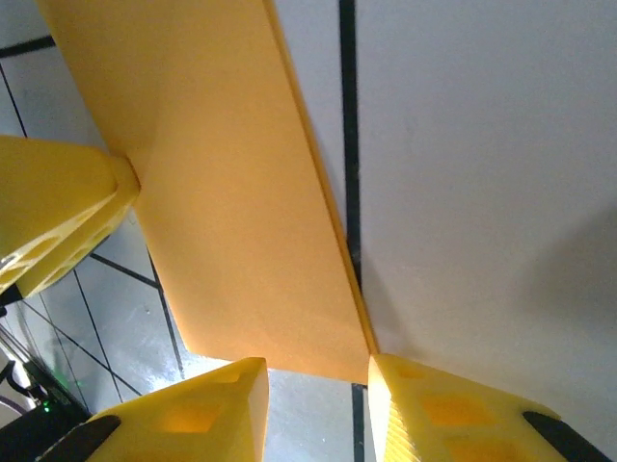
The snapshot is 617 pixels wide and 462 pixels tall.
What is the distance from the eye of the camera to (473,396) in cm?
6.8

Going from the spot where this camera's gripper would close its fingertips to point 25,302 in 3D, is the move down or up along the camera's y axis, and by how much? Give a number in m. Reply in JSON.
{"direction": "down", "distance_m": 0.030}

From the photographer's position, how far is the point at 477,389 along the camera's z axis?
7.0 centimetres

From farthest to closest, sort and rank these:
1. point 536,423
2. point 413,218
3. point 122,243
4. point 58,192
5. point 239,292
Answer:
1. point 122,243
2. point 239,292
3. point 58,192
4. point 413,218
5. point 536,423

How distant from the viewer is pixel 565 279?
0.07m

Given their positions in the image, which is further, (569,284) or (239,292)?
(239,292)

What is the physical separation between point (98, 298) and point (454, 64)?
22.6cm

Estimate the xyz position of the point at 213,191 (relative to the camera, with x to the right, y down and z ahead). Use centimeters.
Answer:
(-2.9, -1.4, 11.8)

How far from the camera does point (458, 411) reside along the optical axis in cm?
7.0

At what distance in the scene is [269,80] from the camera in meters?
0.09

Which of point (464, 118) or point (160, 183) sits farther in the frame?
point (160, 183)

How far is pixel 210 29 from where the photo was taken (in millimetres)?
95

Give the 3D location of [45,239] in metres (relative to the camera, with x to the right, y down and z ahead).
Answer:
(-0.070, 0.001, 0.101)

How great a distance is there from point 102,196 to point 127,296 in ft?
0.31

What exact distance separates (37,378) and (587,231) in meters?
0.54

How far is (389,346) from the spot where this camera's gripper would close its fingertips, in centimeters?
2.0

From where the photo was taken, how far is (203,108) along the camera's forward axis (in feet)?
0.35

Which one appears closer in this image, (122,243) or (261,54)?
(261,54)

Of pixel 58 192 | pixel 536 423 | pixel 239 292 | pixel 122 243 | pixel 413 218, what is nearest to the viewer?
pixel 536 423

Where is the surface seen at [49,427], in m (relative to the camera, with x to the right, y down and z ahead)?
(-0.258, 0.193, 0.377)

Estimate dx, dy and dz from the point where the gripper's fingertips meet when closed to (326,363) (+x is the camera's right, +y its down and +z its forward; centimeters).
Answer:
(0.3, 0.4, 2.1)

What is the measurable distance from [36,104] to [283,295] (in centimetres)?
15.8

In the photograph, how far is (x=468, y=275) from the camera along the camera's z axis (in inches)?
3.05

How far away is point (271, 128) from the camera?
9.5 centimetres

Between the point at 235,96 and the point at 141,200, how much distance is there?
0.07m

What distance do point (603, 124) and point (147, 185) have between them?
13.3 cm

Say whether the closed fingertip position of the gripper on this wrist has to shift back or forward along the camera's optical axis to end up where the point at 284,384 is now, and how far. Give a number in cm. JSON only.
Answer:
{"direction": "forward", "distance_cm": 4.0}
